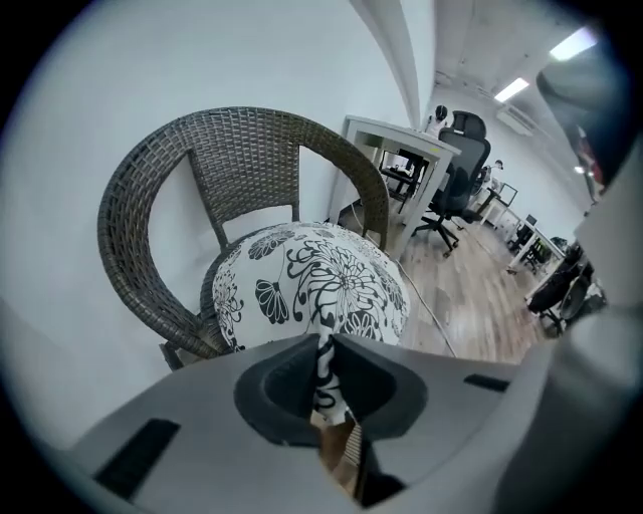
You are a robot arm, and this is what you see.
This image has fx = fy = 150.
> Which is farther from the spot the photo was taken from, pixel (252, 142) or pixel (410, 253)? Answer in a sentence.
Pixel (410, 253) is farther.
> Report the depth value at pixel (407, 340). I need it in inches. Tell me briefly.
Roughly 24.5 inches from the viewpoint.
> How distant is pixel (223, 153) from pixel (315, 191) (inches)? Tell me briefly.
Looks like 22.6 inches.
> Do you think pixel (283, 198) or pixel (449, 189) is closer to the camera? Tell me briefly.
Pixel (283, 198), it seems.
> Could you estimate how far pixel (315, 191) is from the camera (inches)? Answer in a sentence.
It's about 31.0 inches away.
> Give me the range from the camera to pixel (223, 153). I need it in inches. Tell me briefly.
Roughly 10.1 inches.
